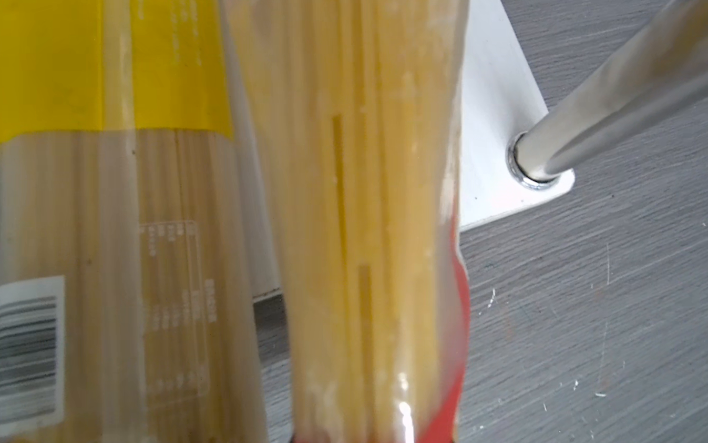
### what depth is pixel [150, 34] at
0.139 metres

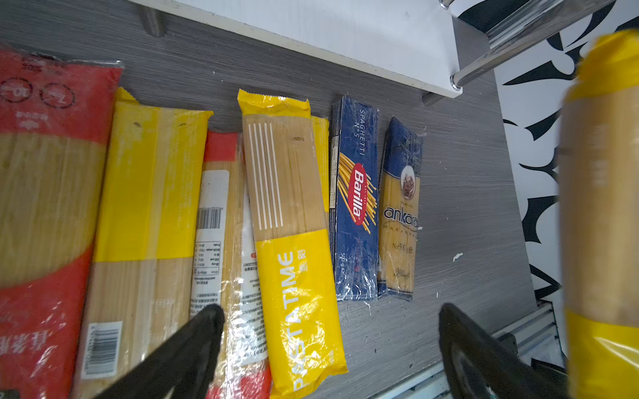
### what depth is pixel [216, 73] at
0.281 metres

